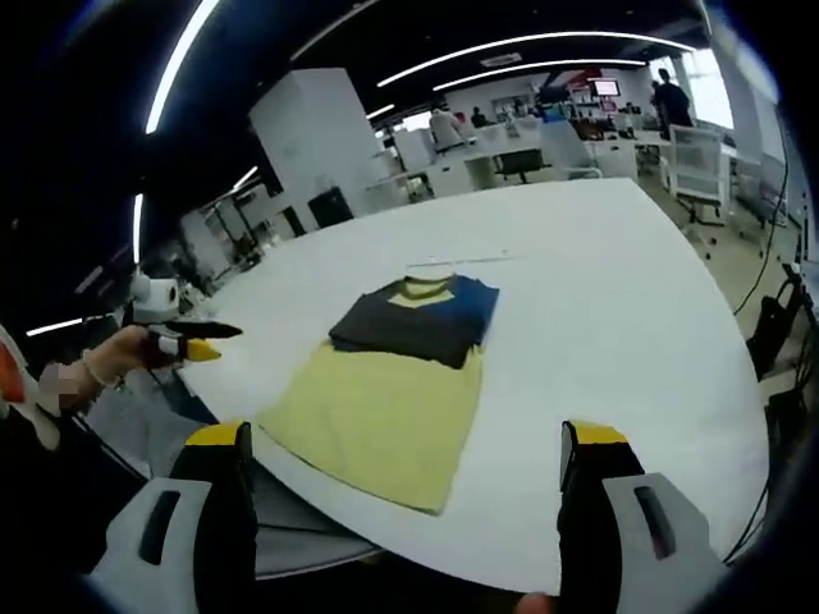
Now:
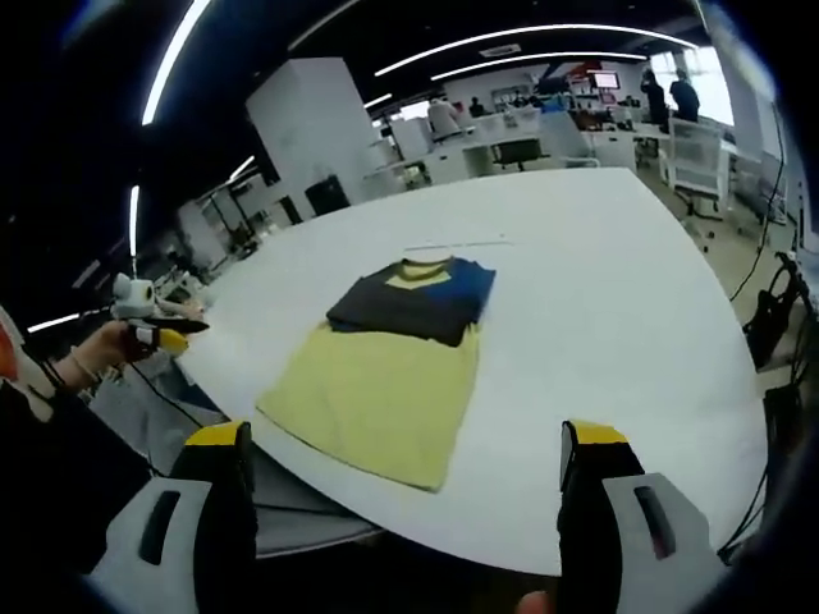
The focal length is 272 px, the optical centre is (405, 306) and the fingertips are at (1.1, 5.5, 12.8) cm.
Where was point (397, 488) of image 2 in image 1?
[398, 510]
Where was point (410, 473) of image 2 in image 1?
[412, 495]
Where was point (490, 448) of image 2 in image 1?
[493, 470]
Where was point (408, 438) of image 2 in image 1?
[411, 460]
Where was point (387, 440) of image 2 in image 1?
[389, 462]
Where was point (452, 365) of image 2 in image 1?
[455, 387]
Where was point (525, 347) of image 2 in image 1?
[529, 367]
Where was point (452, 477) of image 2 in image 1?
[454, 499]
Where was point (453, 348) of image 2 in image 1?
[456, 370]
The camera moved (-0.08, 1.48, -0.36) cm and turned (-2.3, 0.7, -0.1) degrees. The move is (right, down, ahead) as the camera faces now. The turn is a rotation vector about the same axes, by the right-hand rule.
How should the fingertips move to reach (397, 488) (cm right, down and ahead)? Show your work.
Match in image 1: (398, 510)
Lens distortion: too large to triangulate
Depth by eye ≈ 25.2 cm
Right of the camera ≈ -0.9 cm
Down from the camera ≈ 20.2 cm
Offset = (right, down, depth) − fingertips = (-0.9, 20.2, 25.2) − (1.1, 5.5, 12.8) = (-2.0, 14.7, 12.4) cm
Would the fingertips close on that exact spot? no
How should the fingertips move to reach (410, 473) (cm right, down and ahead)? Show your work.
Match in image 1: (412, 495)
Lens distortion: too large to triangulate
Depth by eye ≈ 26.0 cm
Right of the camera ≈ 0.5 cm
Down from the camera ≈ 18.6 cm
Offset = (right, down, depth) − fingertips = (0.5, 18.6, 26.0) − (1.1, 5.5, 12.8) = (-0.6, 13.1, 13.2) cm
Would the fingertips close on that exact spot? no
